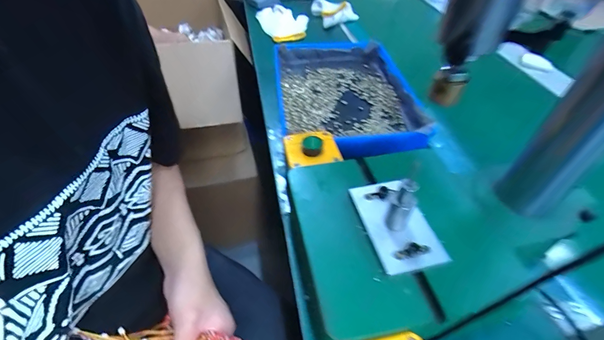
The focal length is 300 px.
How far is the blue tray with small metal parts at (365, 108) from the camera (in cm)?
57.6
